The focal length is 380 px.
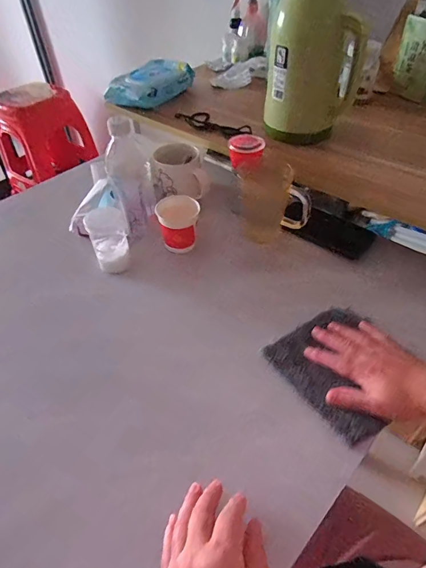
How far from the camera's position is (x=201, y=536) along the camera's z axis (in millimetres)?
309

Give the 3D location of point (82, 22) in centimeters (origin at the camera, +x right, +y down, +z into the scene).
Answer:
(-55.8, -111.8, 163.8)

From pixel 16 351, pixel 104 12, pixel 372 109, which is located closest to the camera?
pixel 16 351

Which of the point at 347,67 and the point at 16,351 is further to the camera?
the point at 347,67

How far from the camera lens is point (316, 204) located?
2.355 feet

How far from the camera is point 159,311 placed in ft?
1.863

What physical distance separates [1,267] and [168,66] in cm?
61.2

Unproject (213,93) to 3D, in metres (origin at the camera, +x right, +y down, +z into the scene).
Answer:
(0.001, -0.478, 0.960)

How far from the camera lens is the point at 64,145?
6.009 feet

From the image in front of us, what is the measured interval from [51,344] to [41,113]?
5.144ft

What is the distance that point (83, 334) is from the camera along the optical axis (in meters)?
0.523

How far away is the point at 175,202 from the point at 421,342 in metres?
0.557

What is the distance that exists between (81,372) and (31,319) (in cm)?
13.8

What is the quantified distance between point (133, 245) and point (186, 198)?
116 mm

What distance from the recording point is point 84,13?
160.0cm

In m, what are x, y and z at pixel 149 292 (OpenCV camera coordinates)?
(-0.097, 0.013, 0.590)

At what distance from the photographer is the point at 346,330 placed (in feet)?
1.621

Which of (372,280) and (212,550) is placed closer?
(212,550)

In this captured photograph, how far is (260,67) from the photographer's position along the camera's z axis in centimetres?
98.1

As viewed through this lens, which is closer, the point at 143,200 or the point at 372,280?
the point at 143,200

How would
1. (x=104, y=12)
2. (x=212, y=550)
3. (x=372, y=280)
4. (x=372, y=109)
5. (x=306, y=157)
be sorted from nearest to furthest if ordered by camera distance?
(x=212, y=550) < (x=306, y=157) < (x=372, y=280) < (x=372, y=109) < (x=104, y=12)

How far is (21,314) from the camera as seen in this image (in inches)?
22.32

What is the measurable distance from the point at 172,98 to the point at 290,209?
0.462 metres
